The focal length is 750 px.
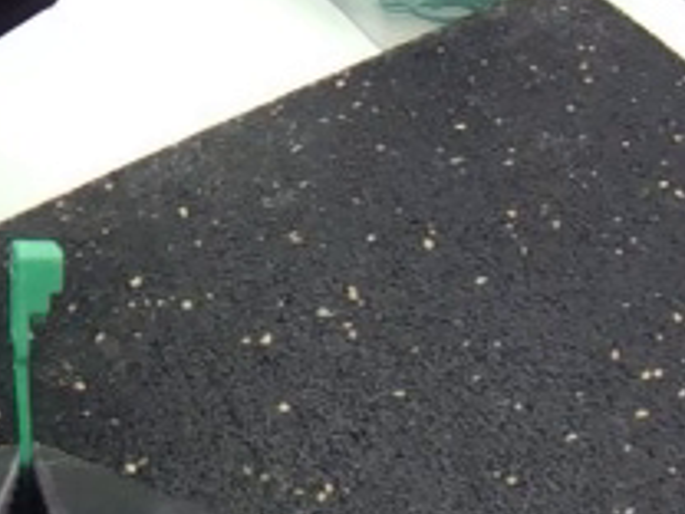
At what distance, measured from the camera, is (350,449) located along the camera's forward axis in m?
0.332

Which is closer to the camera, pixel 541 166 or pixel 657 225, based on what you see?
pixel 657 225

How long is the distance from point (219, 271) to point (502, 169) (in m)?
0.174

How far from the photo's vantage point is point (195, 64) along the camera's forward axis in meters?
0.542

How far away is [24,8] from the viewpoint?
26.0 centimetres

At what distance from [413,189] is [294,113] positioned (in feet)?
0.331

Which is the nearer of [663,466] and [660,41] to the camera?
[663,466]

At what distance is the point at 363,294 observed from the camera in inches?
15.14

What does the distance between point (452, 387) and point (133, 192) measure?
22.9 centimetres

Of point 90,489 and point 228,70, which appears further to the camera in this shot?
point 228,70

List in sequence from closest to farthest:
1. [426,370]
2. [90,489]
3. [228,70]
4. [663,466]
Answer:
[90,489] < [663,466] < [426,370] < [228,70]

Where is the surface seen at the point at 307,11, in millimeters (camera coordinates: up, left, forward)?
(190, 18, 572)

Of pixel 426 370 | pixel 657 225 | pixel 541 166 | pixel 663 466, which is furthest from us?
pixel 541 166

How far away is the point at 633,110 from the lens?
1.480 feet

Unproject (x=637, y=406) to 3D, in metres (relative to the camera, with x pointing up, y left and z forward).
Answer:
(-0.066, -0.145, 0.332)

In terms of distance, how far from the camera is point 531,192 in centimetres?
41.7

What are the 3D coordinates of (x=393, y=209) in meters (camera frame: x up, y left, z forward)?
(0.026, -0.029, 0.418)

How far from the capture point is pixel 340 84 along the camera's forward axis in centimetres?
49.1

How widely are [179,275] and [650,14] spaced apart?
0.412 m

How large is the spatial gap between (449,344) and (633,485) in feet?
0.375

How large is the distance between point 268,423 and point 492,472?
10.7 centimetres

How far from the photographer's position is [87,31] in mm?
599

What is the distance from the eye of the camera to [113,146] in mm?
493
